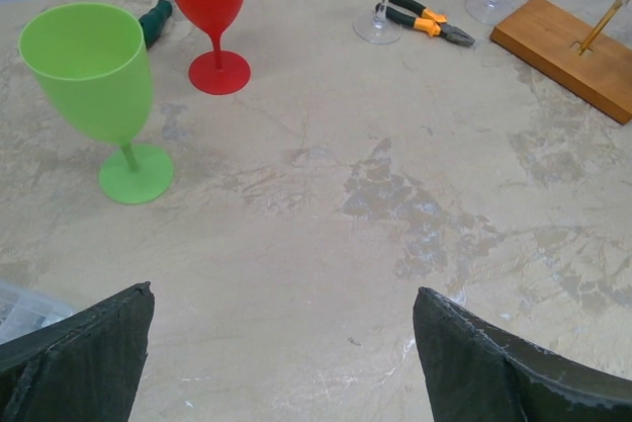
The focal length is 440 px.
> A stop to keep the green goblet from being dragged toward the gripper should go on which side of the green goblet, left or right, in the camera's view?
Right
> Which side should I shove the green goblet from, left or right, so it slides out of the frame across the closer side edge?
Right
